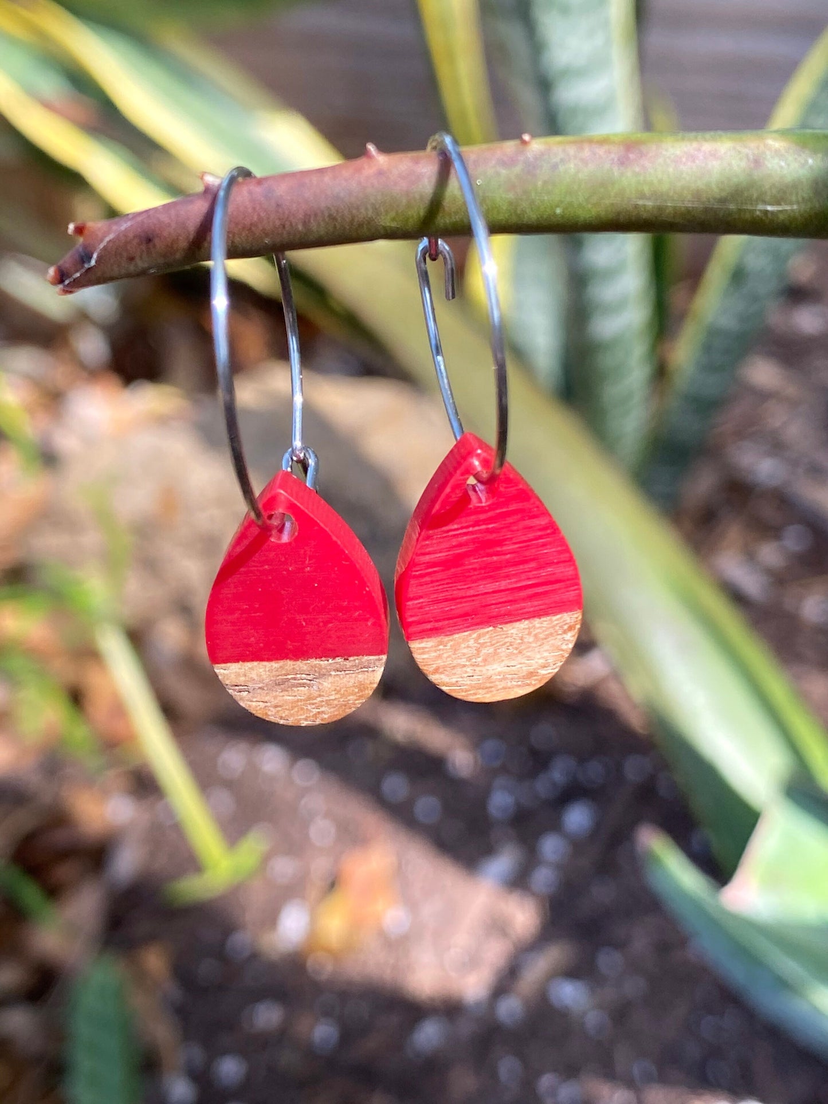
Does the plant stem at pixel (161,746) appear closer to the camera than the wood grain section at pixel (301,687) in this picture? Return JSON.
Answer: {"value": false}
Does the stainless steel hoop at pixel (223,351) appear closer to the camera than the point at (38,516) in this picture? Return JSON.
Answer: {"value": true}
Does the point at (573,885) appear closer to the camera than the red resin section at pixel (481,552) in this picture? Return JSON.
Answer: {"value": false}
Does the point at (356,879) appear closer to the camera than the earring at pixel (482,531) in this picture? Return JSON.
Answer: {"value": false}
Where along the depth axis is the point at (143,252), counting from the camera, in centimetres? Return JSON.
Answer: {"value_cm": 8.1}
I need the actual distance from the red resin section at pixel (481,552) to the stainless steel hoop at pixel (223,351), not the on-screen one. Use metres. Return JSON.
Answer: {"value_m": 0.026}
